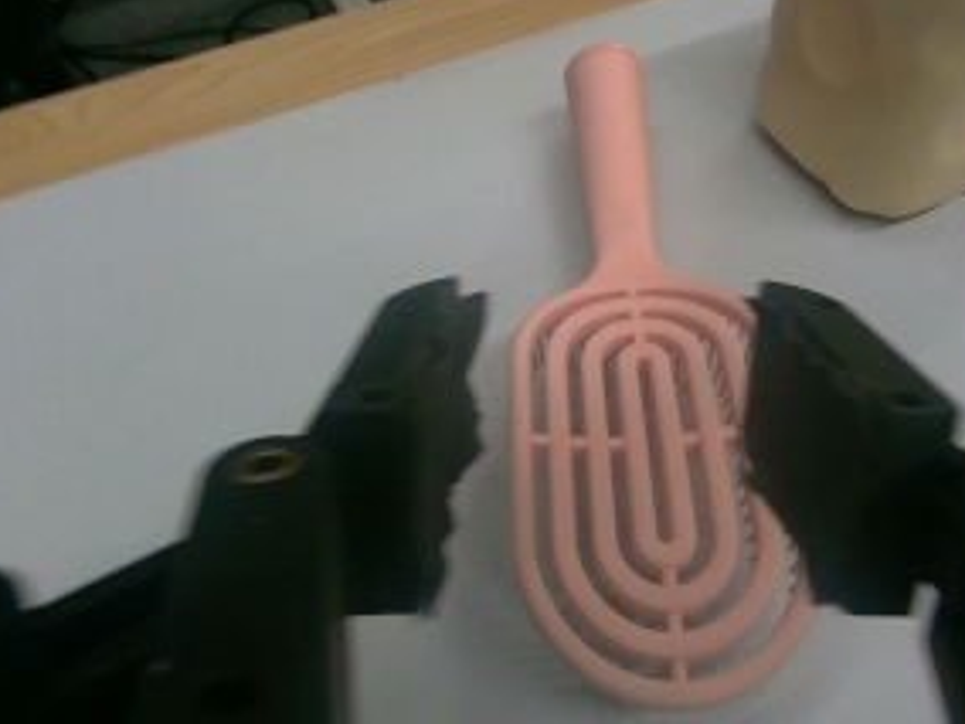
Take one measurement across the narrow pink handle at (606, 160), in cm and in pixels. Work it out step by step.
Actual span ≈ 2.3 cm
Edge pixels: (580, 162), (648, 157)
Apparent span = √((648 - 580)² + (162 - 157)²) = 68 px
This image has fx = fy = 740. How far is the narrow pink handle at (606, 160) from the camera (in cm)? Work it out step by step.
Distance from the camera = focal length × actual span / apparent span = 740 × 2.3 / 68 = 25.0 cm
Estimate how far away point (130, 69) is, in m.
1.400
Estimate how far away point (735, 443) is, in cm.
18.5
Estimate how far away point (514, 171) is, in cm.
29.2
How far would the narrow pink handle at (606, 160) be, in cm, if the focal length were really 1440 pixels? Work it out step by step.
Distance from the camera = focal length × actual span / apparent span = 1440 × 2.3 / 68 = 48.7 cm
